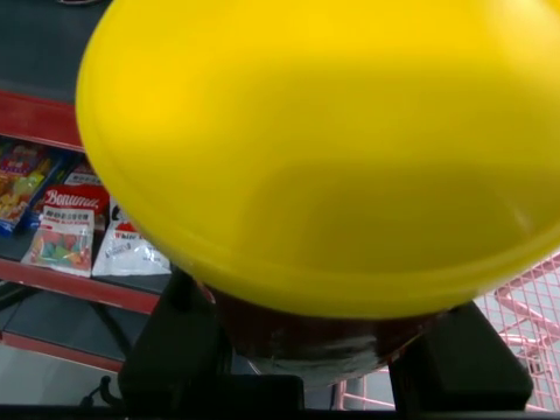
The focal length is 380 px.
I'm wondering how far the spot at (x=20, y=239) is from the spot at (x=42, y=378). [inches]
21.0 inches
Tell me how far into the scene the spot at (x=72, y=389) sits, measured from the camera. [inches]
39.6 inches
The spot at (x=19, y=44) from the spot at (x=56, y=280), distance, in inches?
17.5 inches
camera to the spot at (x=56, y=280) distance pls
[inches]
26.8 inches
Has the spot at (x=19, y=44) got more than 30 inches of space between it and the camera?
no
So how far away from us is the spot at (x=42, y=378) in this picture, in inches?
40.0 inches
